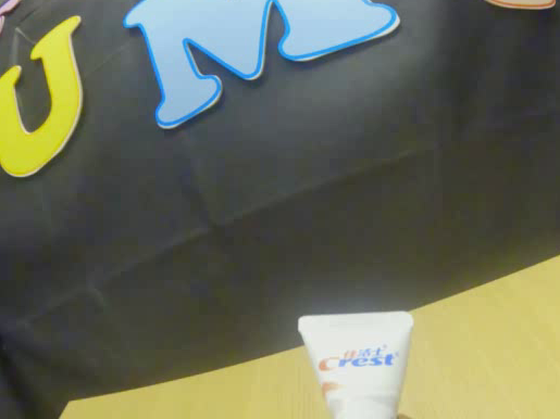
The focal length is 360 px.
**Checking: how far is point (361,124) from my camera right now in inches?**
17.0 in

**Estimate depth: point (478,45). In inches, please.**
14.8 in

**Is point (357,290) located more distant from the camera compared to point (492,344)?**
yes

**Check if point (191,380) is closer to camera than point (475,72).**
no

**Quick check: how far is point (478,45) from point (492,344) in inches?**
17.3 in

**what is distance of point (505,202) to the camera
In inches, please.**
16.6 in

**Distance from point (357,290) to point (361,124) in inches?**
10.5 in

